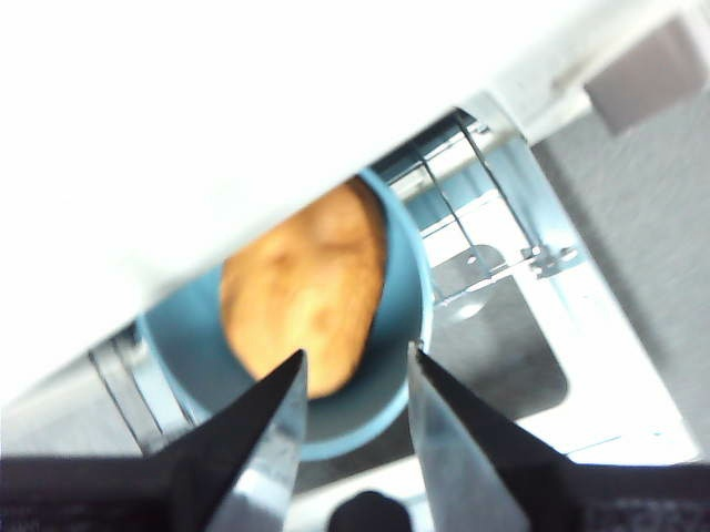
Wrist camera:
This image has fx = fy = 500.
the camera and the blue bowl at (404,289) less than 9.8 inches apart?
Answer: Yes
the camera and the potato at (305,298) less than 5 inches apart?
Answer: No
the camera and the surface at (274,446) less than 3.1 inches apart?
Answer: No
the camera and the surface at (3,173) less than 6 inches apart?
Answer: Yes
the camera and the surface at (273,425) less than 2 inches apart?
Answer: No
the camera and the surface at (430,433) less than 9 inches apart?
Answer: Yes
